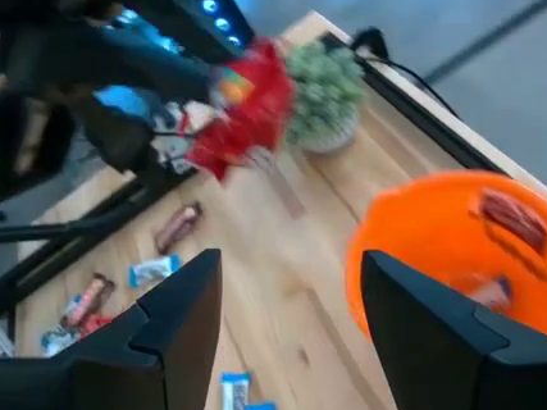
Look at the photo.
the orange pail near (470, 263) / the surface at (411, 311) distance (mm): 380
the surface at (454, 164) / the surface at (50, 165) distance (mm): 447
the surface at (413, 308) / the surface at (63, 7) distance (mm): 159
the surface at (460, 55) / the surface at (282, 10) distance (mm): 1192
